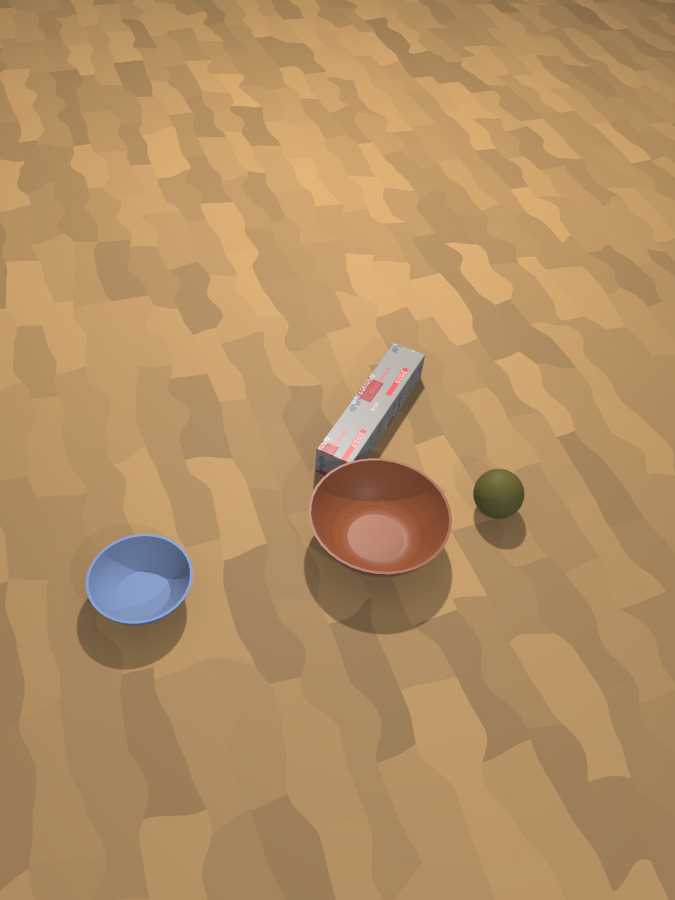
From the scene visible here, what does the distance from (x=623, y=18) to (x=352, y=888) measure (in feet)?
6.58

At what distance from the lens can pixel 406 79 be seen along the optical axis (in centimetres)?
166.7

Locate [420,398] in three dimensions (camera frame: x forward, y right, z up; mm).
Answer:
(1060, 107, 66)

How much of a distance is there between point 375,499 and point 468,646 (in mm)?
197

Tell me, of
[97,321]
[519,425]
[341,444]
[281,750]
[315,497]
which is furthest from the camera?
[97,321]

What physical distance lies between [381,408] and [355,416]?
0.03 m

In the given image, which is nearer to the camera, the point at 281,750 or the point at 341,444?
the point at 281,750

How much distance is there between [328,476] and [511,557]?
0.22 metres

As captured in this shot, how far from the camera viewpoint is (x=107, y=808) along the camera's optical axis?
704mm

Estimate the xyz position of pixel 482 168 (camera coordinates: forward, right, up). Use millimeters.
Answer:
(1454, 256, 499)

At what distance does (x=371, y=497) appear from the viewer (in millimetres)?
932

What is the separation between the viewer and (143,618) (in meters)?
0.82

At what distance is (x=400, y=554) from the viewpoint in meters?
0.89

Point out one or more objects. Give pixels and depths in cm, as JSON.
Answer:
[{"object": "bowl", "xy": [139, 579], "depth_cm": 85.0}, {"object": "box", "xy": [371, 410], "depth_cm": 98.4}]

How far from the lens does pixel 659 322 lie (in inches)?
47.16

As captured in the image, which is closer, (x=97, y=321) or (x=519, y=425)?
(x=519, y=425)

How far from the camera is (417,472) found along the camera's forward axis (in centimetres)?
91.4

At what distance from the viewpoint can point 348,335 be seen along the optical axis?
3.717ft
